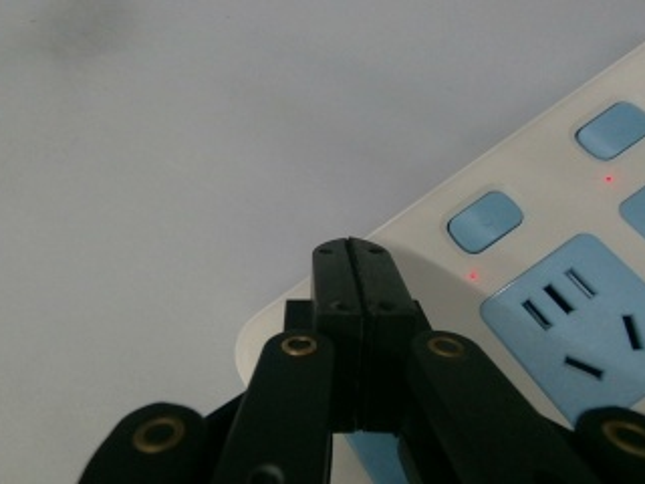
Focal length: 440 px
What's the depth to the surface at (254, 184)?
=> about 16.0 centimetres
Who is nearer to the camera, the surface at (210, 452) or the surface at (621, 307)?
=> the surface at (210, 452)
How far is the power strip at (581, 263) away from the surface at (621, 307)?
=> about 1.3 centimetres
